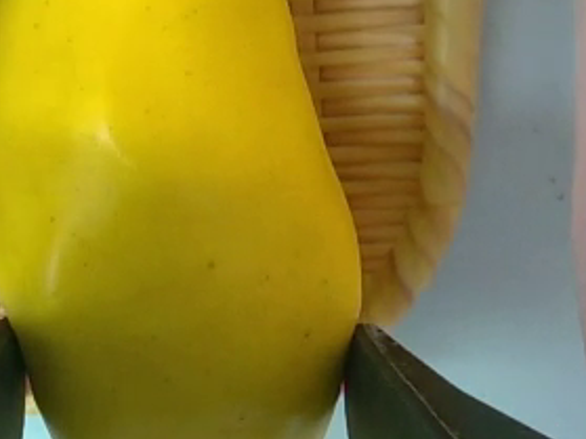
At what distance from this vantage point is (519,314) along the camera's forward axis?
0.614 feet

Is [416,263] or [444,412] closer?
[444,412]

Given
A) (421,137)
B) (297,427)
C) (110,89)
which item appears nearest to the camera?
(110,89)

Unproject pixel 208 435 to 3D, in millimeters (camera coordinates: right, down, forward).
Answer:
(-13, 33, 123)

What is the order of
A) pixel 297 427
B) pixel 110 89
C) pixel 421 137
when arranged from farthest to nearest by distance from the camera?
pixel 421 137
pixel 297 427
pixel 110 89

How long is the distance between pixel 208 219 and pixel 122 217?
1.1cm

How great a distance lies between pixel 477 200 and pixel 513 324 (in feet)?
0.099

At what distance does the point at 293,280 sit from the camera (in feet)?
0.384

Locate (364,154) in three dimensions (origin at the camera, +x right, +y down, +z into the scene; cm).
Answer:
(1.4, -1.3, 16.6)

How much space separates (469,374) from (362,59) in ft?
0.256

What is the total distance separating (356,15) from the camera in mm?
158

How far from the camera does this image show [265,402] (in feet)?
0.399

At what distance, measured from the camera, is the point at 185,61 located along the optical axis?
10.6 centimetres

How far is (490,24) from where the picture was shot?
16.7cm

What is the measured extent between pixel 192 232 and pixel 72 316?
21 mm

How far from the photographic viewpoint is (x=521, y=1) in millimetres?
166

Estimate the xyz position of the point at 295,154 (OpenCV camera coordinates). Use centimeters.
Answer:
(0.0, -0.9, 11.6)

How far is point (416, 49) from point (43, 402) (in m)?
0.094

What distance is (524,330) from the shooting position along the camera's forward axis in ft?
0.619

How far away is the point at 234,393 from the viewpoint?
0.392 feet

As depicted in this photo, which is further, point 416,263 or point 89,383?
point 416,263

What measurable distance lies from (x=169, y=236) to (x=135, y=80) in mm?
21

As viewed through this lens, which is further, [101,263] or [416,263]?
[416,263]
